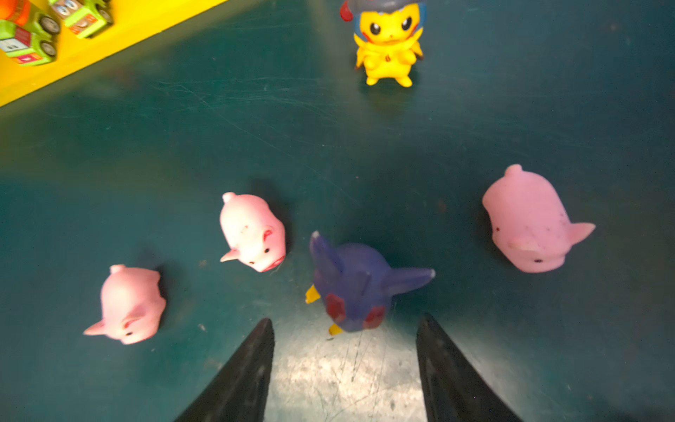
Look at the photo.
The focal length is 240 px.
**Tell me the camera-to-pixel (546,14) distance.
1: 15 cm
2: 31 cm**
1: 15 cm

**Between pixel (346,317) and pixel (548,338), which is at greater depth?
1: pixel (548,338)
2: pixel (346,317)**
1: pixel (548,338)

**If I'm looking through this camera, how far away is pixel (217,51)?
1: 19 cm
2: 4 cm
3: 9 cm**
1: 19 cm

